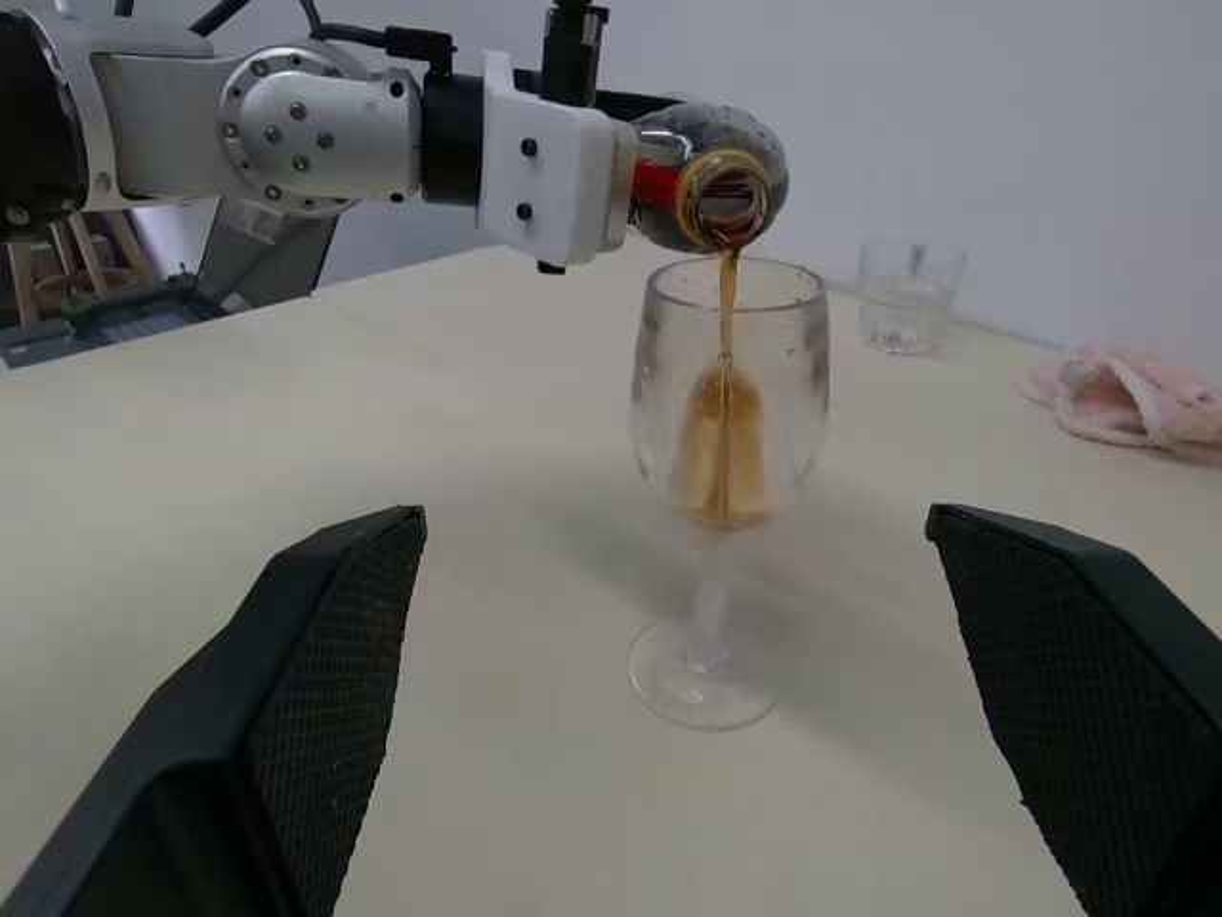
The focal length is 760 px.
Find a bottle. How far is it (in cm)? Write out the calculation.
Pixel: (711, 182)
Endpoints: (634, 177), (787, 177)
Apparent size = 787 - 634 = 153 px
True size ≈ 5.1 cm
Distance = focal length * true size / apparent size = 760 * 5.1 / 153 = 25.3 cm
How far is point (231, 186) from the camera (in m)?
0.263
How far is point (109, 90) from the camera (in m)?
0.240
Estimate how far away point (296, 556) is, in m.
0.077
